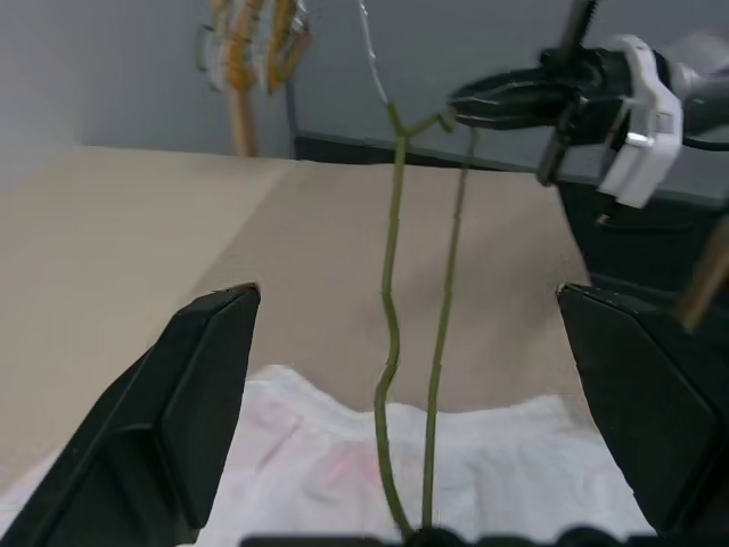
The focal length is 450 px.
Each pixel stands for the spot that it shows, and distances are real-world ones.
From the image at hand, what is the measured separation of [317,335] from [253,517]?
0.525 ft

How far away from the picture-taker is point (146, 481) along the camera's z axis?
62 millimetres

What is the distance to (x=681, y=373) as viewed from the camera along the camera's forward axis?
0.214 ft

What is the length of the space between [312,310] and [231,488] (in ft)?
0.58

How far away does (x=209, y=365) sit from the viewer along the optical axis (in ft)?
0.24

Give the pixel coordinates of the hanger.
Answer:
(416,377)

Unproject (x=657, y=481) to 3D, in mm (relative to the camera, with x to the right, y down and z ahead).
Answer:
(48, 33, 70)

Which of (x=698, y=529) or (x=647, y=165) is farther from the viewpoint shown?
(x=647, y=165)

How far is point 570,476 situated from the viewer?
25.9cm

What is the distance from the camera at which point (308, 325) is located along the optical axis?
0.39 m

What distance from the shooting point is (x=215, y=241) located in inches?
19.89

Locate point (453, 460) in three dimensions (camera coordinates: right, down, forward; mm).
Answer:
(57, 113, 273)

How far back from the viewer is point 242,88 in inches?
22.54

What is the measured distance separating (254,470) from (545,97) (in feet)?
0.94

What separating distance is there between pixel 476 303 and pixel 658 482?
0.35 metres

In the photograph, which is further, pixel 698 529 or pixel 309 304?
pixel 309 304

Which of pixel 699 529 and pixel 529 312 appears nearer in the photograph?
pixel 699 529

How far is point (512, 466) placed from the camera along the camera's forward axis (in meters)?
0.27
